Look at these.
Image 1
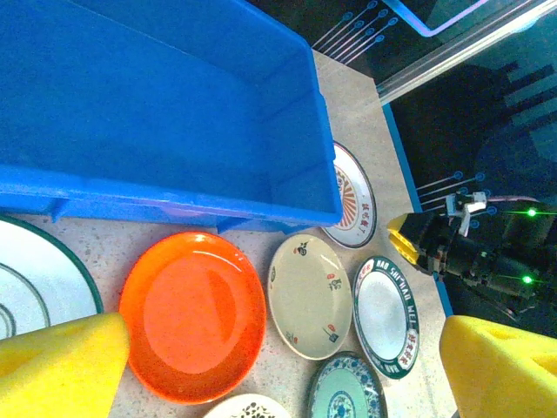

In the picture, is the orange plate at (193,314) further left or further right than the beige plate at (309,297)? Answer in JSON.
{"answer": "left"}
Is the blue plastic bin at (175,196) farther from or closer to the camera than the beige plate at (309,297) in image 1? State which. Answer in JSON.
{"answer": "closer"}
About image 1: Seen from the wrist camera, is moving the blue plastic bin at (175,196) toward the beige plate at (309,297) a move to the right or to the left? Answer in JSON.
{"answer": "right"}
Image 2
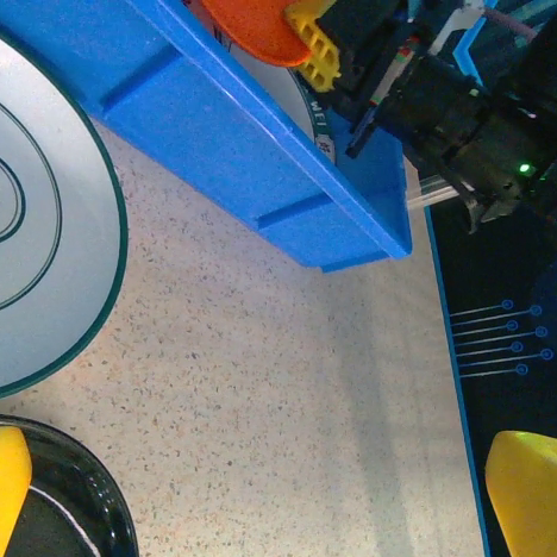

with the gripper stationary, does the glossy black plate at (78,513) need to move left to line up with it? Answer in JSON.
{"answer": false}
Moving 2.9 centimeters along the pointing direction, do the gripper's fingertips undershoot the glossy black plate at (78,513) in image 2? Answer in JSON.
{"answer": true}
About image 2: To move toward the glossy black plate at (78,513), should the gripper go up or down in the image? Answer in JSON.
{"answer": "down"}
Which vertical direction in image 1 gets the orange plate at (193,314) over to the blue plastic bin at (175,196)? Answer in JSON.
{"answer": "up"}
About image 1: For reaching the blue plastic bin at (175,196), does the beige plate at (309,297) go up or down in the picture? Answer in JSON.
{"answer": "up"}
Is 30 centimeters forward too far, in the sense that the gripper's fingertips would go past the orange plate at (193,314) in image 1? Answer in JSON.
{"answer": true}
